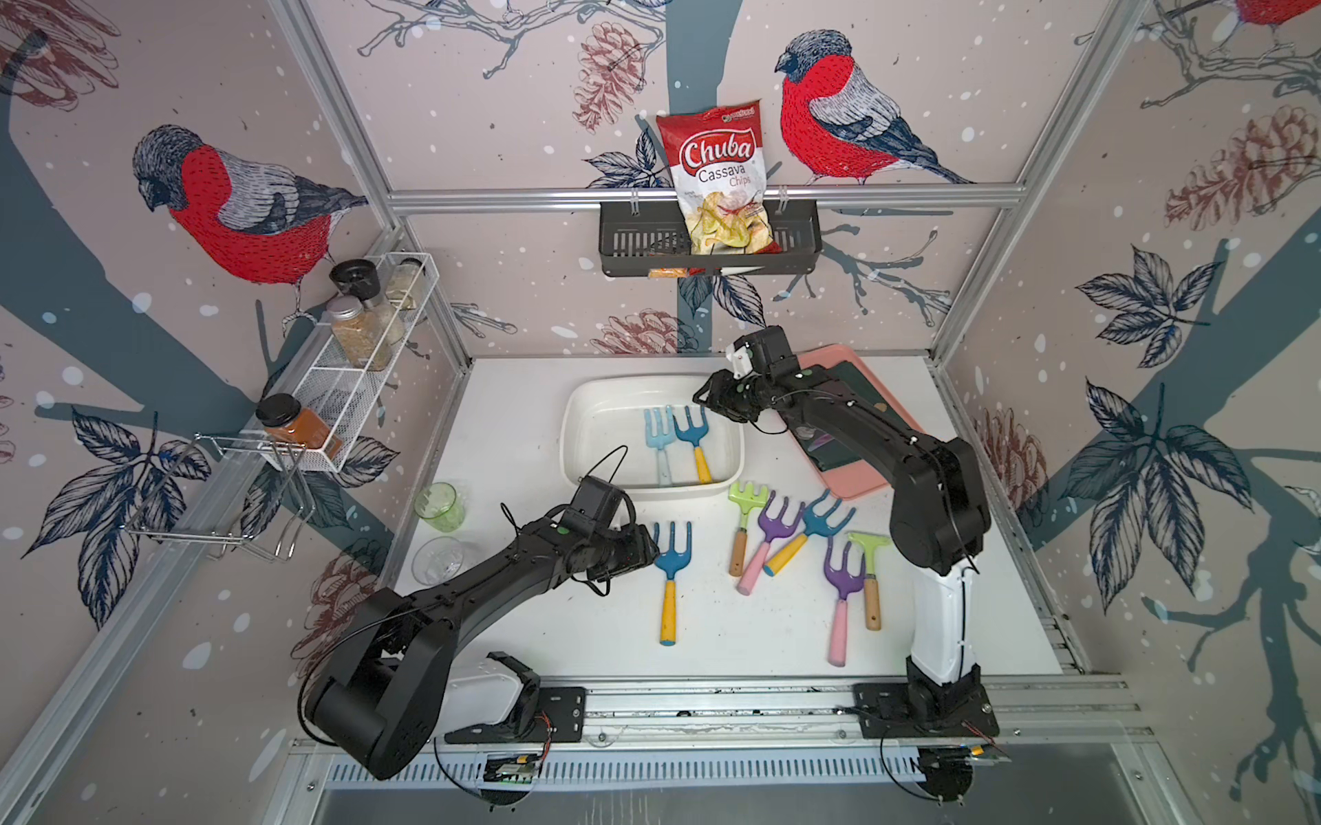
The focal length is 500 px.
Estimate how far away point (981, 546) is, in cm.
57.1
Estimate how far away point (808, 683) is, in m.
0.778
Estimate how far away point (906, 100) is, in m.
0.854
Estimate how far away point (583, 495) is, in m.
0.698
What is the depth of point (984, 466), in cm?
108.6
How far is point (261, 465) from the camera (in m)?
0.637
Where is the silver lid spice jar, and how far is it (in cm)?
(358, 333), 72.8 cm
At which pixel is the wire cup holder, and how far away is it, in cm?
(228, 494), 58.9 cm
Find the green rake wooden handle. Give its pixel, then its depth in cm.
(746, 499), 97.7 cm
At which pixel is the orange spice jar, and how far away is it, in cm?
(283, 416), 59.7 cm
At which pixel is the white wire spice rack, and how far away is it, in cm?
(316, 423), 64.7 cm
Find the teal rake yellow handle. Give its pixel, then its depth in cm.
(814, 525), 94.2 cm
